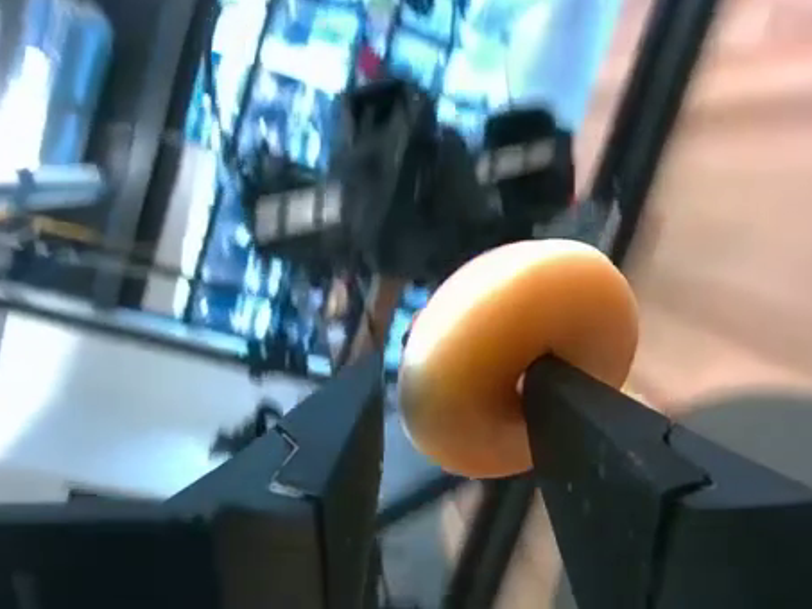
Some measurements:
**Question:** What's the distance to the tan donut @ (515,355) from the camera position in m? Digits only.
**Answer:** 0.10

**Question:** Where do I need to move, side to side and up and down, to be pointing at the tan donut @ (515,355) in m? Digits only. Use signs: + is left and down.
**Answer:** -0.01, -0.01

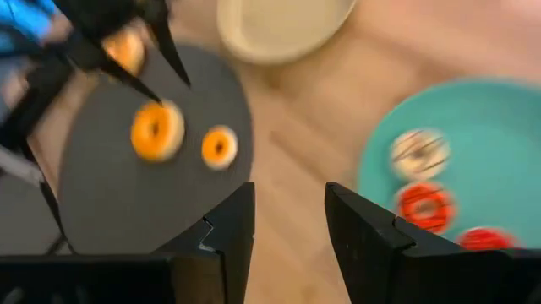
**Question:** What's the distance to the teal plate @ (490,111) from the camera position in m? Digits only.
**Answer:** 0.25

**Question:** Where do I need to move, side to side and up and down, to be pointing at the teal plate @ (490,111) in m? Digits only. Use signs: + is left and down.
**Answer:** -0.19, 0.00

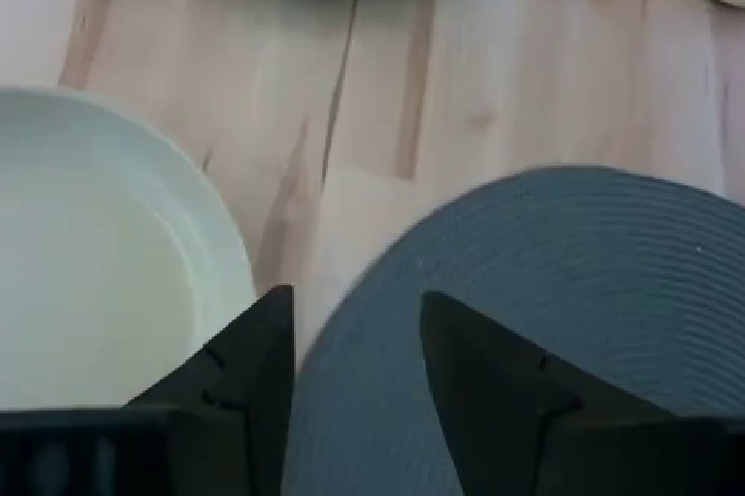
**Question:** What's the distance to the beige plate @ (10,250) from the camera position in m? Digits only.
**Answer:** 0.21

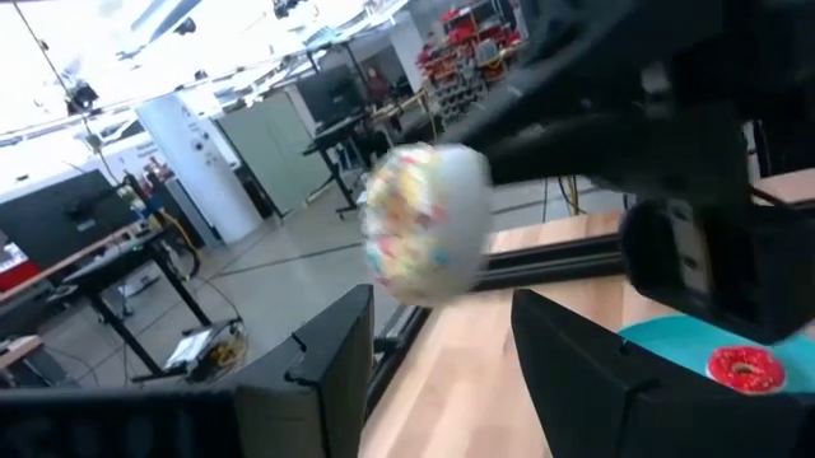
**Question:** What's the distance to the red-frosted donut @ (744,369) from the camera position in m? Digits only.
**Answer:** 0.32

